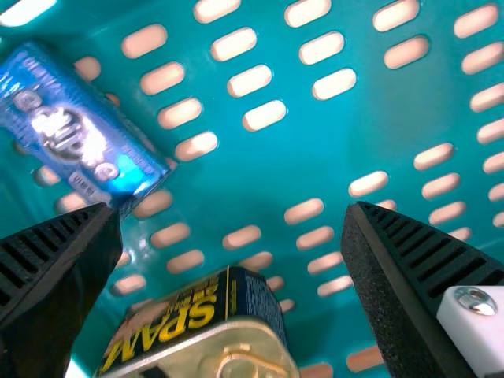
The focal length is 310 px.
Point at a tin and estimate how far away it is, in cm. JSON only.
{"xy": [248, 346], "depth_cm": 13.0}
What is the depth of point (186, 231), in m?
0.165
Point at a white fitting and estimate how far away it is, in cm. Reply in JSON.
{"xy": [478, 315], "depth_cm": 5.8}
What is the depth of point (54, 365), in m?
0.075
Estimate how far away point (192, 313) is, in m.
0.145
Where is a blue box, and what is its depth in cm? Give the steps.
Position in the image: (78, 130)
Opposite edges: (45, 164), (102, 97)
Size in the image = √((102 − 45)² + (164 − 97)²) = 88 px
Actual size ≈ 3.9 cm
Depth = focal length × actual size ÷ size in the image = 310 × 3.9 ÷ 88 = 13.7 cm
